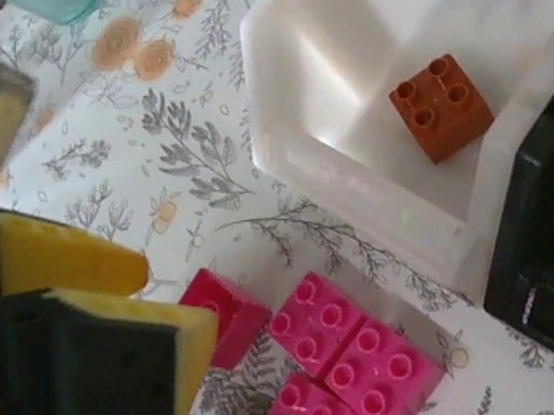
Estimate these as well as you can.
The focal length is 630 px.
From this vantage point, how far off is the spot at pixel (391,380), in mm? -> 222
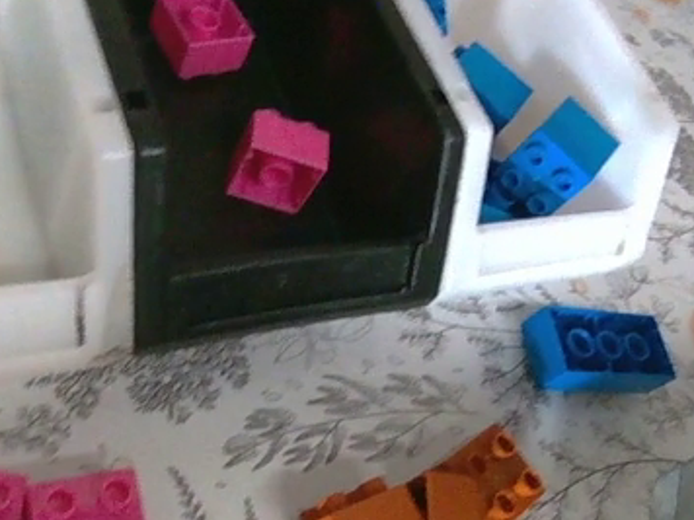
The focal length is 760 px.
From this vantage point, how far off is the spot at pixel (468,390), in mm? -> 317
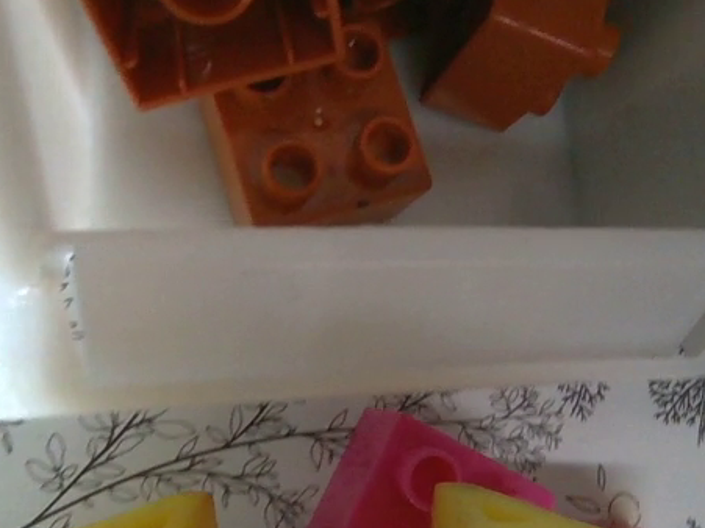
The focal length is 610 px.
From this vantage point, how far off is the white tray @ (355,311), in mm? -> 76
